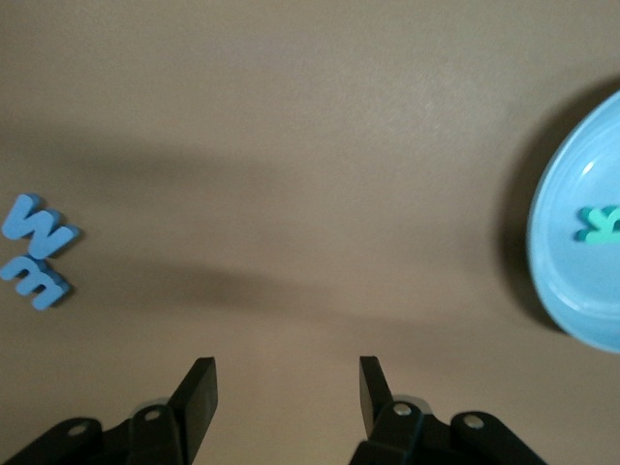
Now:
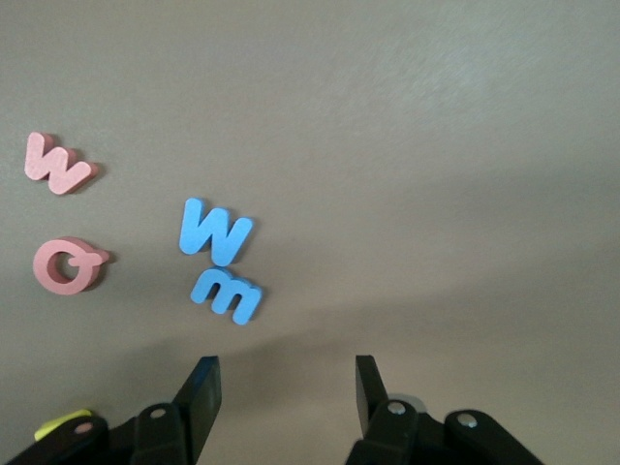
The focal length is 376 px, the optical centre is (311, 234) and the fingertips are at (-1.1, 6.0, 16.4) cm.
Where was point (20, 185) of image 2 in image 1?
out of view
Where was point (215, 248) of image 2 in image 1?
[34, 242]
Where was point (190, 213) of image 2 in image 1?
[20, 206]
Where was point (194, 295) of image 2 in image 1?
[2, 272]
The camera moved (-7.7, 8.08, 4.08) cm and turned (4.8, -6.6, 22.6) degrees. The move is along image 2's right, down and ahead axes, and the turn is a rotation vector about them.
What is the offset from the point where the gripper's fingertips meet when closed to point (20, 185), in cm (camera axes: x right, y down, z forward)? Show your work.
Match in image 1: out of view, so can't triangulate
Estimated depth ~ 21.1 cm
Right of the camera ~ -16.5 cm
Down from the camera ~ -2.8 cm
From the fingertips = (right, down, depth) - fingertips = (-16.5, -2.8, 21.1) - (-1.1, 6.0, 16.4) = (-15.4, -8.8, 4.7) cm
Would the fingertips close on that exact spot? no
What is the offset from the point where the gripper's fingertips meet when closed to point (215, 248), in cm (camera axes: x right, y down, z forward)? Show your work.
Match in image 1: (34, 242)
Lens distortion: small
Without the rotation = (34, 242) rotated by (-4.8, 6.6, -22.6) degrees = (119, 363)
Parallax in y = 363 - 248 = 115 px
Pixels from centre = 363 - 234 = 129 px
Depth = (focal length * move down - pixels from centre * move ahead) / parallax = (376 * 8.08 - 129 * 4.08) / 115 = (3038.08 - 526.32) / 115 = 2511.76 / 115 = 21.8 cm
Right of the camera = (x - centre x) * depth / focal length = (215 - 311) * 21.8 / 376 = -5.6 cm
Down from the camera = (y - centre y) * depth / focal length = (248 - 234) * 21.8 / 376 = 0.8 cm
From the fingertips = (right, down, depth) - fingertips = (-5.6, 0.8, 21.8) - (-1.1, 6.0, 16.4) = (-4.5, -5.2, 5.4) cm
Would the fingertips close on that exact spot? no
